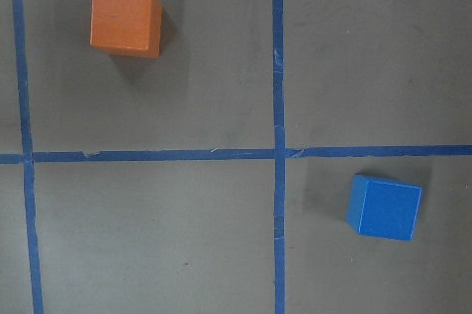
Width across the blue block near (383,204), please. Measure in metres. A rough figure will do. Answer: 0.06 metres.
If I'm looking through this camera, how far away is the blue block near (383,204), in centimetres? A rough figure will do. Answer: 40 centimetres.
